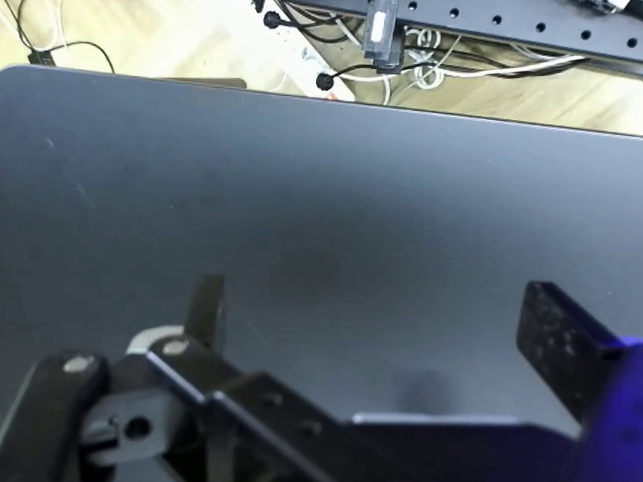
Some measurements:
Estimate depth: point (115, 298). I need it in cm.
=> 48.6 cm
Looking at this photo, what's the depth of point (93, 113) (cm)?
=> 43.7 cm
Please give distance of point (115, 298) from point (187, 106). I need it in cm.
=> 18.8 cm
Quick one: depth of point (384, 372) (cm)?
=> 46.8 cm
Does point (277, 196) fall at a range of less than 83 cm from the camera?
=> Yep
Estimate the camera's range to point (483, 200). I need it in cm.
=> 41.3 cm
